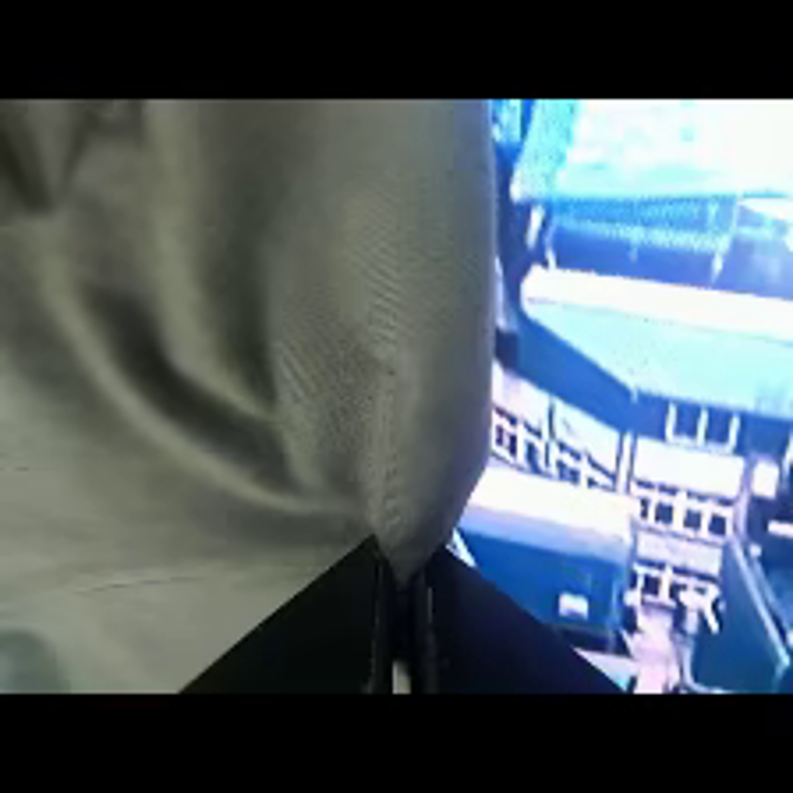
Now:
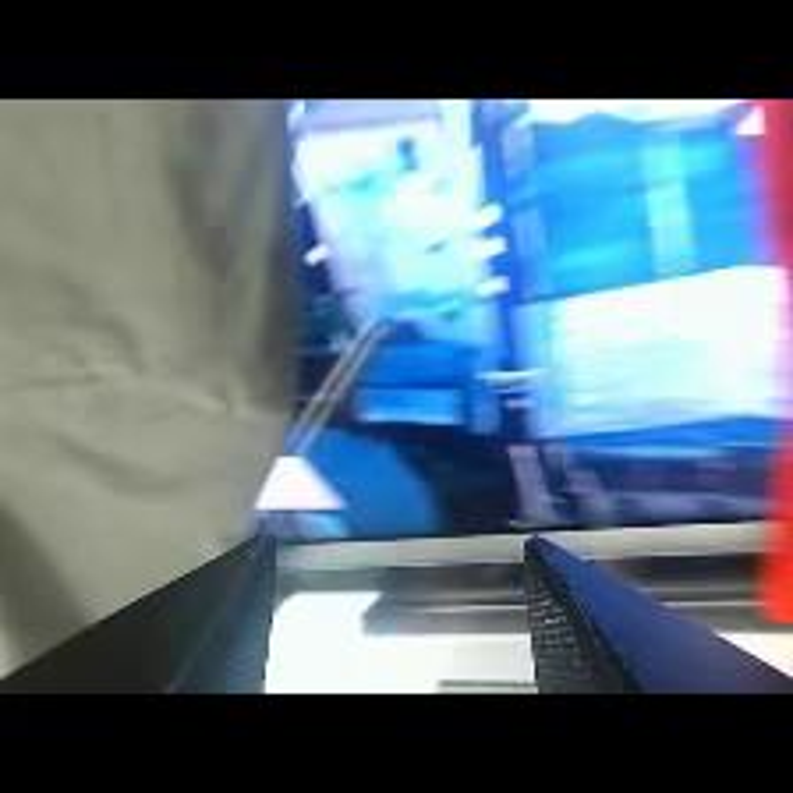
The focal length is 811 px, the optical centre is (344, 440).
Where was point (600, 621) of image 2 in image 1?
on the gripper
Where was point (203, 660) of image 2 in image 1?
on the gripper
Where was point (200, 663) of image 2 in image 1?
on the gripper
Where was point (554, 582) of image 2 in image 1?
on the gripper
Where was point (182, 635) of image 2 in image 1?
on the gripper
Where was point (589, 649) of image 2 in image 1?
on the gripper
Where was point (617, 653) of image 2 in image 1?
on the gripper
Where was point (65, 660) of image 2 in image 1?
on the gripper
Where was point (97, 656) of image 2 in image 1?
on the gripper
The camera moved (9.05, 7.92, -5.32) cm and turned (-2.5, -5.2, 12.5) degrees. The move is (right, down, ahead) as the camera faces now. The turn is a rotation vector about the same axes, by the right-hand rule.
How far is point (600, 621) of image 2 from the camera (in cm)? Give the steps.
In image 1: it moves with the camera, so can't triangulate
Depth ≈ 12.8 cm
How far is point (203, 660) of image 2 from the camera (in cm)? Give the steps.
In image 1: it moves with the camera, so can't triangulate
Depth ≈ 12.5 cm
